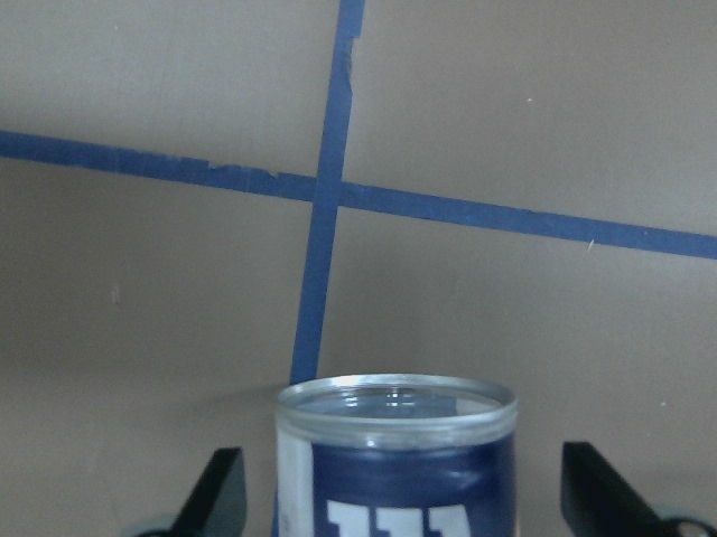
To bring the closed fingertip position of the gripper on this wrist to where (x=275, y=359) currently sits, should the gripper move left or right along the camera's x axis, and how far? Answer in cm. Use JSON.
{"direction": "left", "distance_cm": 4.5}

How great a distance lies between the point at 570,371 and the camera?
0.209m

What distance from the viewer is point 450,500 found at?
0.188m

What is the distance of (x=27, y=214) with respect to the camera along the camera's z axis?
0.628 feet

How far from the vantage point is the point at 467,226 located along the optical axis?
8.17 inches

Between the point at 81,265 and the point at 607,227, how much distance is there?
206mm

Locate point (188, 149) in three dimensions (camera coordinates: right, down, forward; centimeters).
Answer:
(-6.5, -4.6, 19.8)

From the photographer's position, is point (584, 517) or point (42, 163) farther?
point (42, 163)

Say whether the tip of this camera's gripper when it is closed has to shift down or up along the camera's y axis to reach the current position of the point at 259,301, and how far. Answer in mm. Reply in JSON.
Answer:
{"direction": "up", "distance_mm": 46}

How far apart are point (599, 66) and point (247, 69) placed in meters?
0.144

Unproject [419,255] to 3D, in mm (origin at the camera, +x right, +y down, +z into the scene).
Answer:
(23, -6, 205)

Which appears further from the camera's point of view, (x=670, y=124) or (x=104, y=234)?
(x=670, y=124)

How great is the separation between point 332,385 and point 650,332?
5.19 inches

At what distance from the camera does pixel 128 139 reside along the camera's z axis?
196 millimetres

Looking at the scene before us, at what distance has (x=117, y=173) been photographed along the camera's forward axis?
19.5 centimetres

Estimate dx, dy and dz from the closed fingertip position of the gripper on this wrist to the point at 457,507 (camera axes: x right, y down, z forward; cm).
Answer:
(2.3, 2.9, 2.9)

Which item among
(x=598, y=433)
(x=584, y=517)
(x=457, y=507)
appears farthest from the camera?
(x=598, y=433)

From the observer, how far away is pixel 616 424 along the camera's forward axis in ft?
0.689

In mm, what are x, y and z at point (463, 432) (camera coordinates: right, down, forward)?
(38, 60, 192)

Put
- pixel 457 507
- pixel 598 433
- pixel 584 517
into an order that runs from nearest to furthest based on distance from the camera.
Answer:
pixel 584 517 < pixel 457 507 < pixel 598 433

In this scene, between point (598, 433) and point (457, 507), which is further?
point (598, 433)

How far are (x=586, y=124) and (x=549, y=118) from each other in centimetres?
1.6

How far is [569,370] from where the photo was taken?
0.686 ft

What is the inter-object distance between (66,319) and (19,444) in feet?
0.157

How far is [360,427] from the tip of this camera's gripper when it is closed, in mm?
28

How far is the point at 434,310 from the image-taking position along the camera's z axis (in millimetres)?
205
